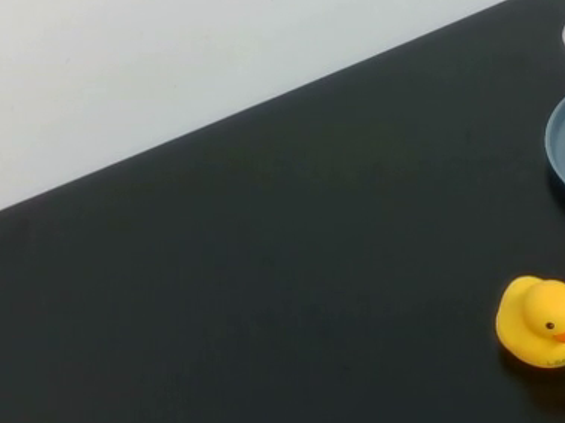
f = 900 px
How far from the duck near column 541, row 322 is pixel column 415, row 402 in centimeters? Reply in plain English.
The vector from pixel column 415, row 402 to the duck near column 541, row 322 has a length of 7.3 centimeters.
Is pixel column 465, row 12 nearer the camera than the duck near column 541, row 322, or is it the reverse? Reply in plain English.
Looking at pixel column 465, row 12 and the duck near column 541, row 322, what sits nearer the lens is the duck near column 541, row 322.
From pixel column 281, row 387, how far is pixel column 465, row 12 in centimeters? Reply in plain English.
The distance of pixel column 281, row 387 from pixel column 465, row 12 is about 42.4 centimeters.
Distance from pixel column 544, row 172 to pixel column 275, row 309 in centimeters? Reply in plain English.
Straight-line distance, pixel column 275, row 309 to pixel column 544, row 172: 20.0 centimeters.
Okay, pixel column 415, row 402 versus pixel column 397, row 276: which one's closer to the camera? Reply in plain English.
The nearer to the camera, of pixel column 415, row 402 and pixel column 397, row 276, is pixel column 415, row 402.
From the camera's point of view, is pixel column 275, row 309 more than 20 centimeters away?
yes
How much farther away does pixel column 428, row 58 sit than pixel column 281, row 387 in centimeters? Reply in plain English.
In this image, pixel column 428, row 58 is behind pixel column 281, row 387 by roughly 24.5 centimeters.
